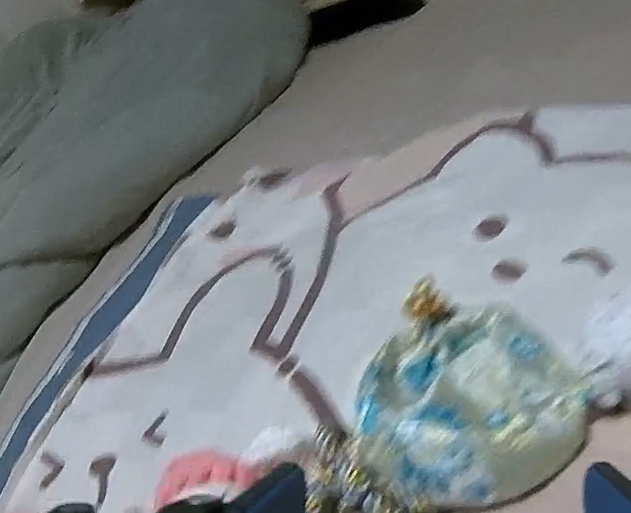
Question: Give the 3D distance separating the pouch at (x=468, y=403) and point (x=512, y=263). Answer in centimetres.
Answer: 12.0 cm

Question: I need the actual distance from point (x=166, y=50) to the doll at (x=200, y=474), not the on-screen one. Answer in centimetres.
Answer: 82.8 cm

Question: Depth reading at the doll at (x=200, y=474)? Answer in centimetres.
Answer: 22.6 cm

